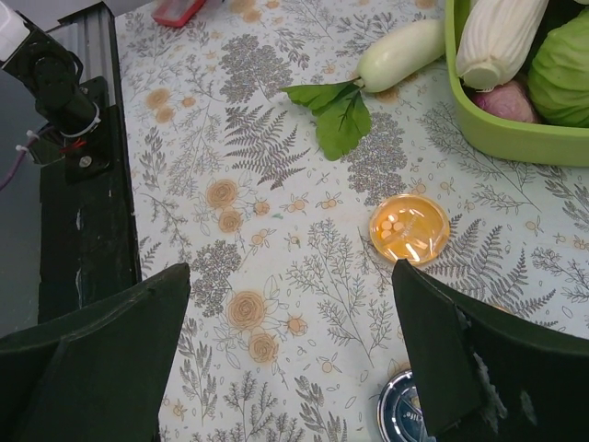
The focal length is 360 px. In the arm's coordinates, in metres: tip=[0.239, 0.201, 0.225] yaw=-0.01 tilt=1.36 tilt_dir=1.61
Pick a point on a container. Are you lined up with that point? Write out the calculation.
Container: pixel (502, 138)
Going straight down, the gripper lands at: (338, 350)
Error right in the picture ≈ 0.165 m
Error up in the picture ≈ 0.173 m
Picture right, in the arm's axes = (cos(yaw), sin(yaw)) = (cos(-0.01), sin(-0.01)) = (1.000, -0.010)
Picture up, in the arm's axes = (-sin(yaw), cos(yaw)) = (0.010, 1.000)
Move = error right × picture right + error up × picture up = 0.165 × (1.000, -0.010) + 0.173 × (0.010, 1.000) = (0.167, 0.171) m
Goal = tip + move = (0.239, 0.201) + (0.167, 0.171) = (0.406, 0.372) m
Distance to move = √(0.167² + 0.171²) = 0.239 m
Lined up (within 0.02 m)? 0.239 ≥ 0.02, so no
